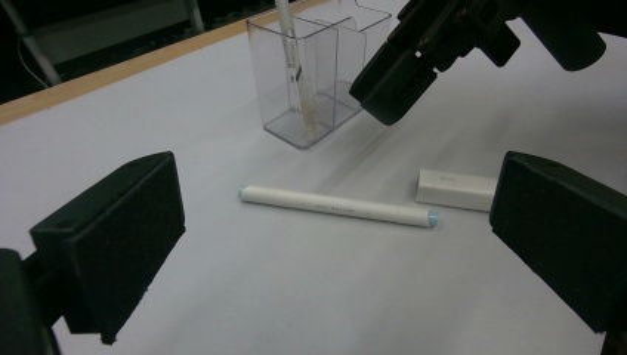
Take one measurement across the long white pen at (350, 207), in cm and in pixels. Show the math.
True span ≈ 14.5 cm
Endpoints: (239, 193), (437, 219)
Span in the image = √((437 − 239)² + (219 − 193)²) = 200 px
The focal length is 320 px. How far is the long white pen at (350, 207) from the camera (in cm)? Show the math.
Distance from the camera = focal length × true span / span in the image = 320 × 14.5 / 200 = 23.2 cm
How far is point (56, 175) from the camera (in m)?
0.279
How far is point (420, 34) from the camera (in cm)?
21.4
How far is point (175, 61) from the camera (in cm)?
43.5
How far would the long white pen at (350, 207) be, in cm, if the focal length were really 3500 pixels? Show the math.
Distance from the camera = focal length × true span / span in the image = 3500 × 14.5 / 200 = 253.8 cm
